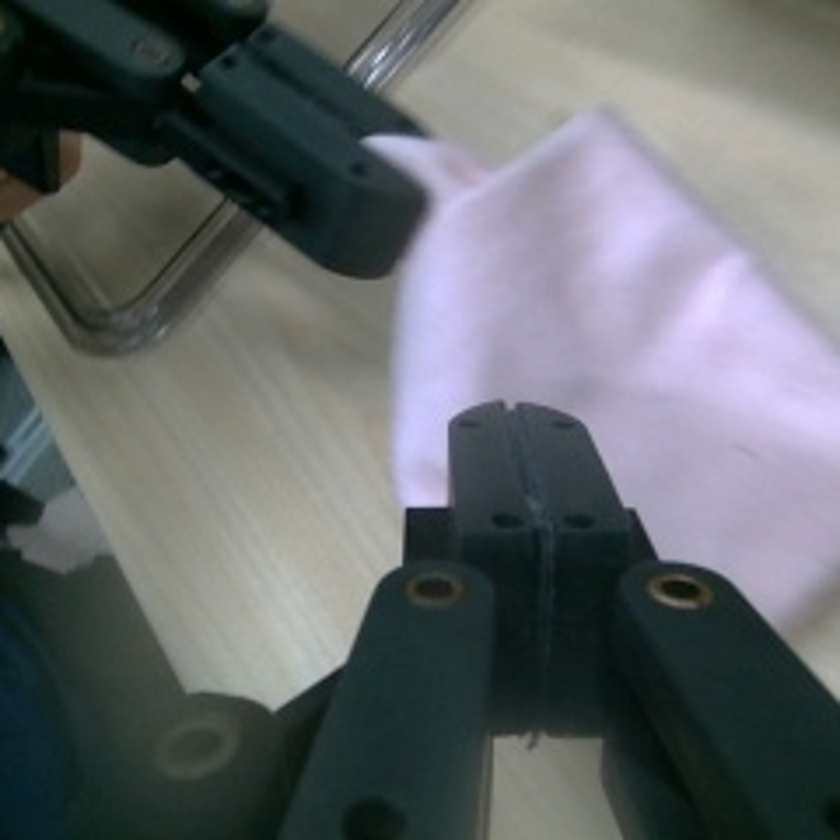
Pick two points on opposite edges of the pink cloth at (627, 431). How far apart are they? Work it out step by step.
Real span ~ 7.9 cm
Edge pixels: (428, 225), (805, 615)
Span in the image = sqrt((805 - 428)**2 + (615 - 225)**2) = 542 px
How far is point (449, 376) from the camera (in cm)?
10.3
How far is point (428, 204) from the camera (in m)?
0.124
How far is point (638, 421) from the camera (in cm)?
10.4
